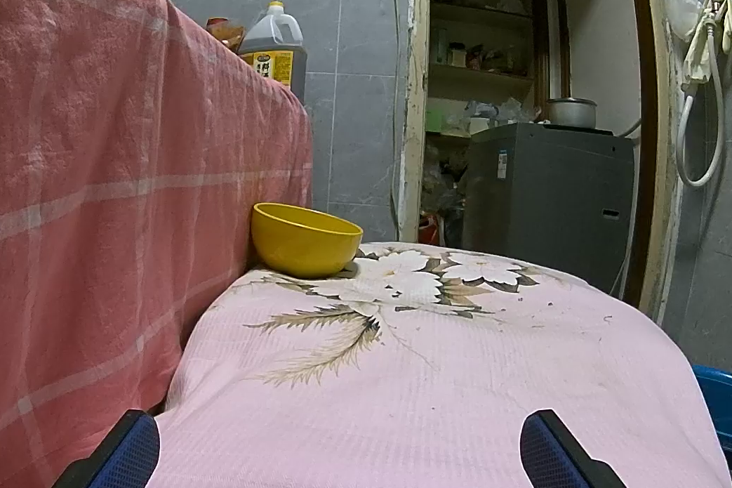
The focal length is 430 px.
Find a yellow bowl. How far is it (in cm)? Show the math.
Pixel: (295, 240)
Opposite edges: (251, 229), (353, 256)
Span in the image = sqrt((353 - 251)^2 + (256 - 229)^2) = 106 px
Physical span: about 12.2 cm
Depth = focal length * physical span / span in the image = 430 * 12.2 / 106 = 49.5 cm
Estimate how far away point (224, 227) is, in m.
0.41
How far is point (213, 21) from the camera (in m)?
0.79
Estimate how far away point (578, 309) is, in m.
0.40
